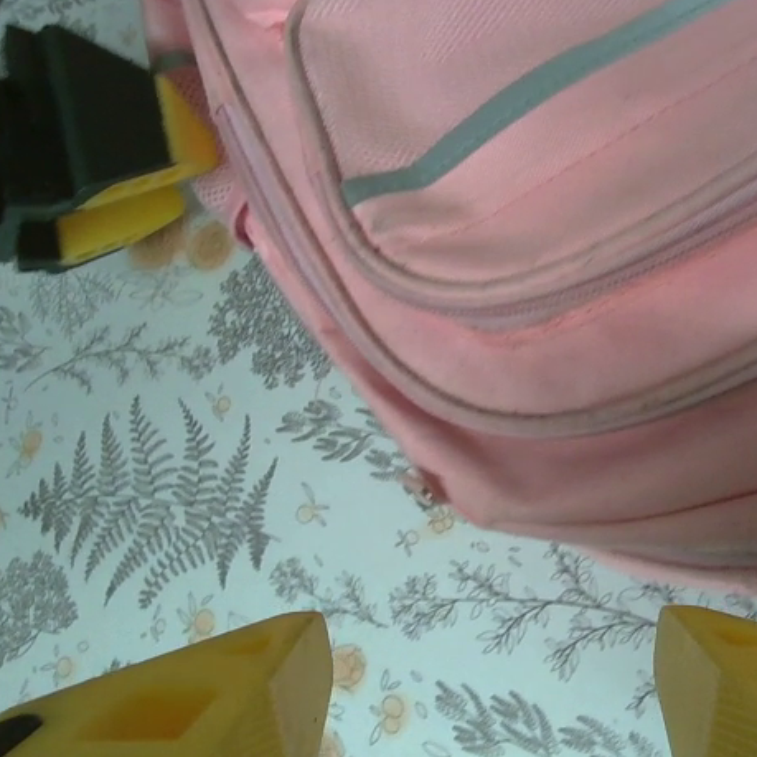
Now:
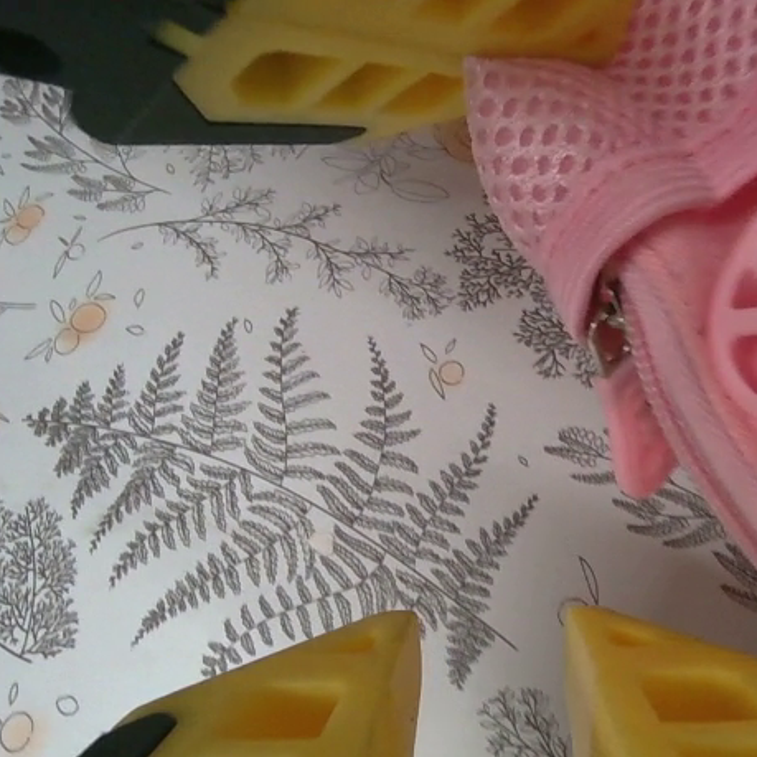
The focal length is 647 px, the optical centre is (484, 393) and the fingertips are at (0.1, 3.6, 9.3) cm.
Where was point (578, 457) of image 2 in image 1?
[293, 429]
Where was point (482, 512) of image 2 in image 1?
[252, 475]
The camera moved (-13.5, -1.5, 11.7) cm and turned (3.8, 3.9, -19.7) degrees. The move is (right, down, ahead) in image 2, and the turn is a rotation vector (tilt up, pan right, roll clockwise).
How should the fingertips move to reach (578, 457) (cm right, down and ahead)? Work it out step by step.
Same point in image 1: (293, 429)
Lens distortion: small
Corrected for the turn = (293, 429) rotated by (-3.8, -3.9, 19.7) degrees = (236, 397)
Disparity in x = 236 - 578 = -342 px
Pixels from centre = 236 - 484 = -248 px
Depth = (focal length * move right - pixels from centre * move ahead) / disparity = (647 * (-13.5) - (-248) * 11.7) / (-342) = (-8734.5 - (-2901.6)) / (-342) = -5832.9 / (-342) = 17.1 cm
Right of the camera = (x - centre x) * depth / focal length = (578 - 484) * 17.1 / 647 = 2.5 cm
Down from the camera = (y - centre y) * depth / focal length = (457 - 393) * 17.1 / 647 = 1.7 cm
From the fingertips = (right, down, depth) - fingertips = (2.5, 1.7, 17.1) - (0.1, 3.6, 9.3) = (2.4, -1.9, 7.8) cm
Is that point where the fingertips would close? no
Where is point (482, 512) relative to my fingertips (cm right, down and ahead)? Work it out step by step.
Same point in image 1: (252, 475)
Lens distortion: small
Corrected for the turn = (252, 475) rotated by (-3.8, -3.9, 19.7) degrees = (178, 427)
Disparity in x = 178 - 482 = -304 px
Pixels from centre = 178 - 484 = -306 px
Depth = (focal length * move right - pixels from centre * move ahead) / disparity = (647 * (-13.5) - (-306) * 11.7) / (-304) = (-8734.5 - (-3580.2)) / (-304) = -5154.3 / (-304) = 17.0 cm
Right of the camera = (x - centre x) * depth / focal length = (482 - 484) * 17.0 / 647 = -0.1 cm
Down from the camera = (y - centre y) * depth / focal length = (512 - 393) * 17.0 / 647 = 3.1 cm
From the fingertips = (right, down, depth) - fingertips = (-0.1, 3.1, 17.0) - (0.1, 3.6, 9.3) = (-0.2, -0.5, 7.7) cm
Is that point where the fingertips would close? no
